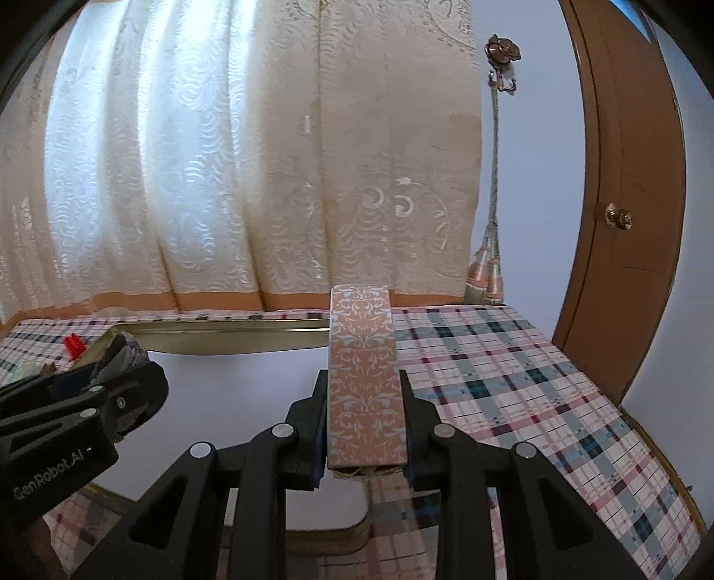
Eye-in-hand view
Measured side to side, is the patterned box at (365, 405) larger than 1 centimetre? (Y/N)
Y
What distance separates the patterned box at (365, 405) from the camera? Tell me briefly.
Around 8.4 centimetres.
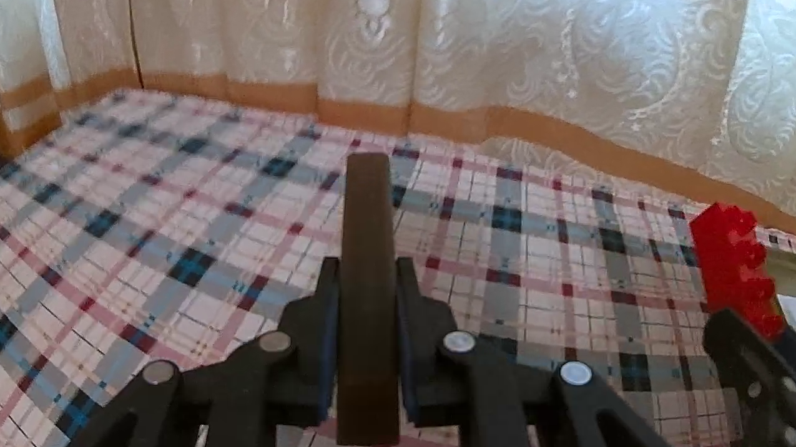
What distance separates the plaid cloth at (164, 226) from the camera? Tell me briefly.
Around 21.6 centimetres.
